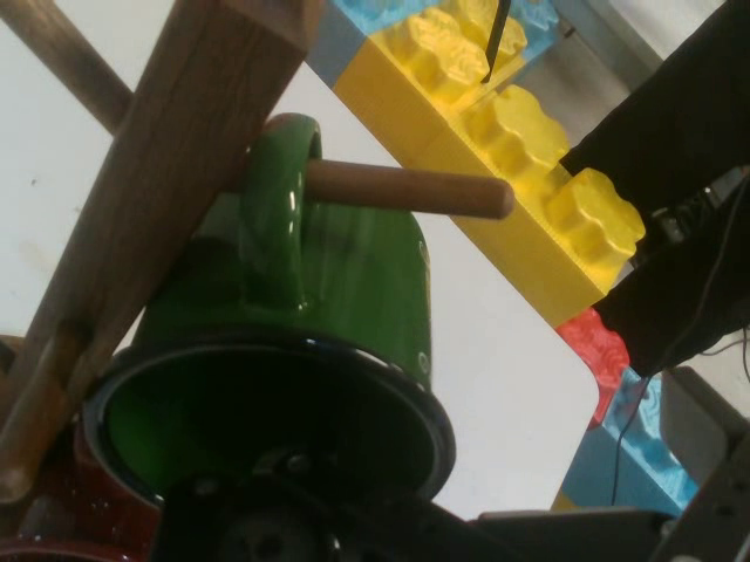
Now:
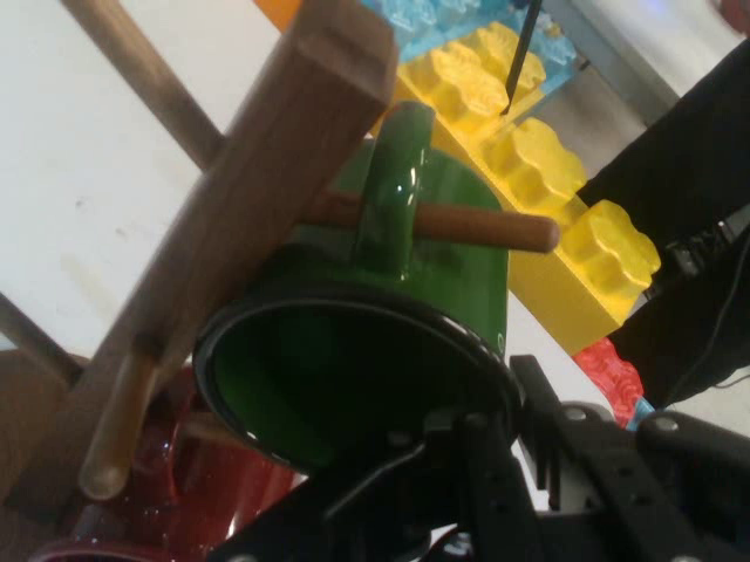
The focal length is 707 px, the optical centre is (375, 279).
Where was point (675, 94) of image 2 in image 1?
[658, 57]
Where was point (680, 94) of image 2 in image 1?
[663, 57]
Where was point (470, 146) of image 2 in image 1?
[450, 116]
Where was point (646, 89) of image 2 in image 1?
[629, 54]
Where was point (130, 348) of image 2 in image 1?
[53, 335]
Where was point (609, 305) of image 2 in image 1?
[594, 274]
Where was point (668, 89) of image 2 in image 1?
[651, 53]
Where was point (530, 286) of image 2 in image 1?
[514, 258]
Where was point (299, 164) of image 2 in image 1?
[214, 123]
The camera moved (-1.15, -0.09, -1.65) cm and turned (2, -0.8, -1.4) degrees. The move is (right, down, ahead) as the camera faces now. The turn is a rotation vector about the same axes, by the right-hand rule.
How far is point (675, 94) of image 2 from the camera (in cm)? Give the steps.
Same point in image 1: (658, 57)
Lens distortion: small
Without the rotation = (658, 57) rotated by (-2, 0.8, 1.4) degrees = (672, 90)
Shift in y = 90 − 94 = -4 px, too small to triangulate
Estimated depth ≈ 125.3 cm
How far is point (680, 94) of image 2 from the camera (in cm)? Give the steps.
Same point in image 1: (663, 57)
Lens distortion: small
Without the rotation = (663, 57) rotated by (-2, 0.8, 1.4) degrees = (677, 90)
Shift in y = 90 − 94 = -4 px, too small to triangulate
Estimated depth ≈ 126.6 cm
